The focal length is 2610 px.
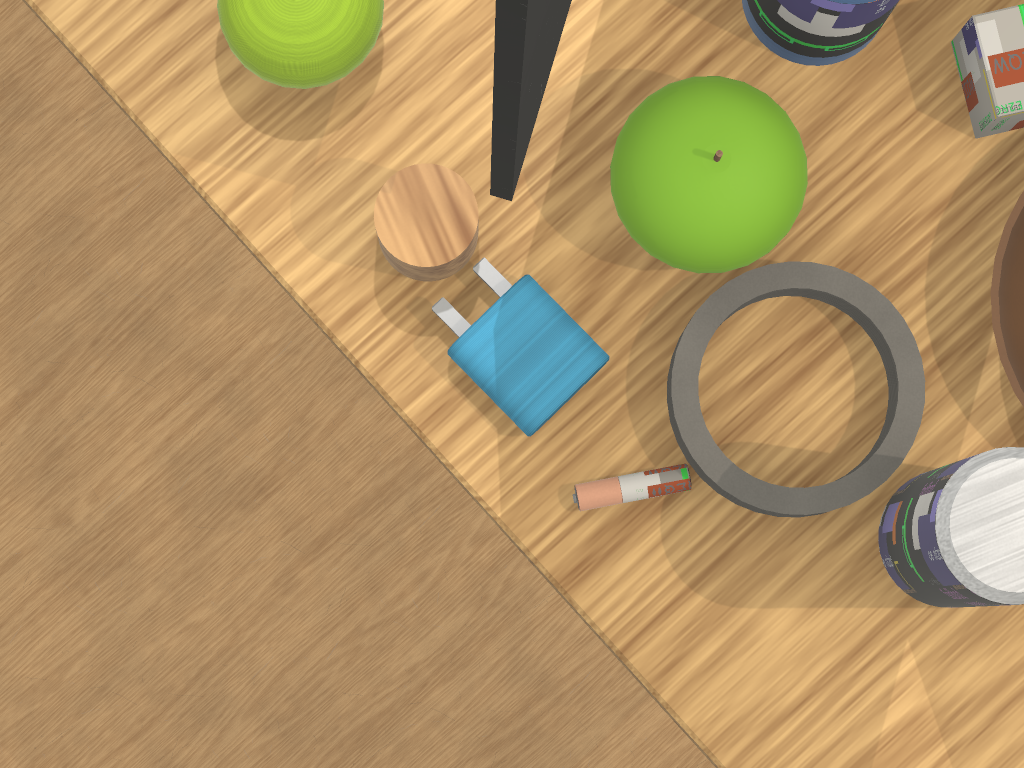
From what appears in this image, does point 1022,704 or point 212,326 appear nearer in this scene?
point 1022,704

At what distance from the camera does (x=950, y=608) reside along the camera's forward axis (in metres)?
1.004

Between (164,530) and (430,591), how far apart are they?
0.194 m

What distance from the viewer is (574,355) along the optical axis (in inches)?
38.90

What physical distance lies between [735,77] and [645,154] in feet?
0.273

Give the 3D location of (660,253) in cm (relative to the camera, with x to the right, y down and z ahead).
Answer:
(5.5, -4.9, 97.4)

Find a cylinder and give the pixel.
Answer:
(426,222)

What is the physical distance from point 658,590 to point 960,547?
16.3 cm

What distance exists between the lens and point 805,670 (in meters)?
1.001

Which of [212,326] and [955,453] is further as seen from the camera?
[212,326]

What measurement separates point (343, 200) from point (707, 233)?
15.0 centimetres

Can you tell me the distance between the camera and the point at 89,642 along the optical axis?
6.046 feet

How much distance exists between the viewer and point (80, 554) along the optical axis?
1.848 m

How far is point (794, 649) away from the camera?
1001mm

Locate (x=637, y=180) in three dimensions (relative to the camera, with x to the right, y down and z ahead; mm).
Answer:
(46, -75, 960)

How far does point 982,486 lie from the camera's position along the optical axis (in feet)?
2.867

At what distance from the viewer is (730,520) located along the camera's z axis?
3.300ft

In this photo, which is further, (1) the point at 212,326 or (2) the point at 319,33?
(1) the point at 212,326
